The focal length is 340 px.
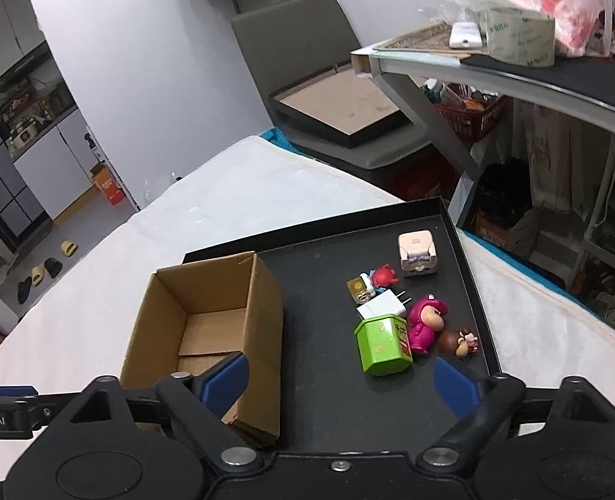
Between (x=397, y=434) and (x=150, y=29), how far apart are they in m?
1.802

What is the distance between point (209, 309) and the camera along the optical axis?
458 millimetres

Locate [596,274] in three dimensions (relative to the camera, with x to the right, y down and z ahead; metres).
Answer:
(0.705, 0.046, 0.623)

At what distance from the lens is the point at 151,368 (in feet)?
1.180

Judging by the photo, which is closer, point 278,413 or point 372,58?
point 278,413

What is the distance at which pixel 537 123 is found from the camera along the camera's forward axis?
21.19 inches

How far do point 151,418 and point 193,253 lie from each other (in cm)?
48.6

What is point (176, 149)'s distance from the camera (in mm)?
1658

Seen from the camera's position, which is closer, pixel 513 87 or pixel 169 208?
pixel 513 87

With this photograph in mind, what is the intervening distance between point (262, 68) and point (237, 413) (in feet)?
3.000

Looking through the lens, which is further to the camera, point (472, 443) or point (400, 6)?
point (400, 6)

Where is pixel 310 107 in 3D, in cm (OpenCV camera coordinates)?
(0.1, -37.6, 85.2)

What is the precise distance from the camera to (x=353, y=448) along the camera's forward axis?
0.969 feet

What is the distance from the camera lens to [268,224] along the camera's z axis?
23.25 inches

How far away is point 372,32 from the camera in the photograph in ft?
3.072

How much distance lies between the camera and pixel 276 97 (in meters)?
0.896

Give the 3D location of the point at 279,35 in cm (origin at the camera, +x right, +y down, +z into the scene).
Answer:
(-9.7, -64.0, 88.0)

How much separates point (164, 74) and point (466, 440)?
181.8 centimetres

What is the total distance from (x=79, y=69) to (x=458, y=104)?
1.593 meters

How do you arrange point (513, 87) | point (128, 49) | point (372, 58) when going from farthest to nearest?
1. point (128, 49)
2. point (372, 58)
3. point (513, 87)

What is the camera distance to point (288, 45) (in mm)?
902

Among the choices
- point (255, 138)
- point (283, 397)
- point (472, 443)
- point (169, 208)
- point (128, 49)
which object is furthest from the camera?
point (128, 49)

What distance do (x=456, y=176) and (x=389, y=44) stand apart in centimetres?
56.5
